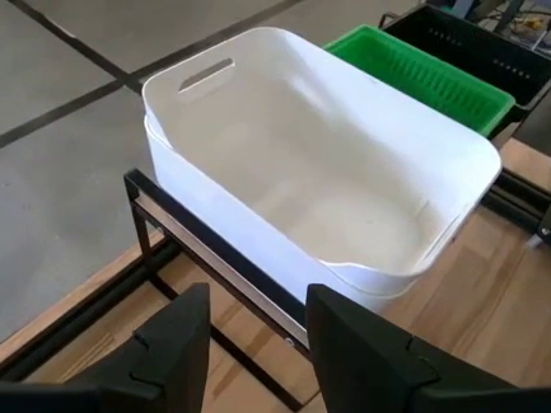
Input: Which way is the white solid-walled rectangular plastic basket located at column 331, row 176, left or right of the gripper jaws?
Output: Right
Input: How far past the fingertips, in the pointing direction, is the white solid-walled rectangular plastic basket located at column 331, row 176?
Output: Approximately 26.0 cm
